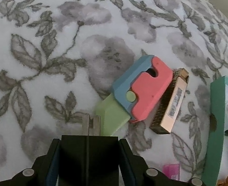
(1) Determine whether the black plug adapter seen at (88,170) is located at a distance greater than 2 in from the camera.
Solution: Yes
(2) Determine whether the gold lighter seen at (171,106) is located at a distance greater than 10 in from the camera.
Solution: No
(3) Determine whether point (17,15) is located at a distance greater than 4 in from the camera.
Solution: Yes
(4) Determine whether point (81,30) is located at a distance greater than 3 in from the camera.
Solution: Yes
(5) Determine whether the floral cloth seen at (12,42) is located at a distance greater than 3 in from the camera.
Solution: Yes
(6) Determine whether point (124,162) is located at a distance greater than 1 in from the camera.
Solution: Yes
